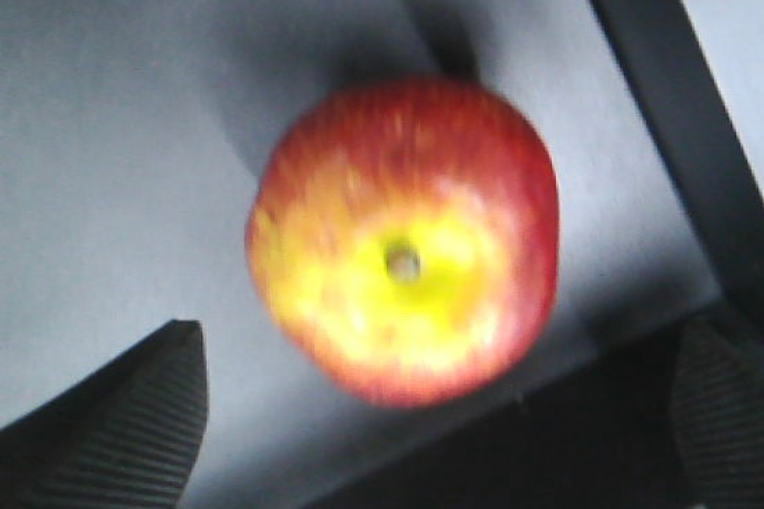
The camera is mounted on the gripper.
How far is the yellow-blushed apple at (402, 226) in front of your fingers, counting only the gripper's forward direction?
1.9 cm
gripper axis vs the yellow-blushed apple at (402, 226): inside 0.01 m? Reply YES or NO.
NO
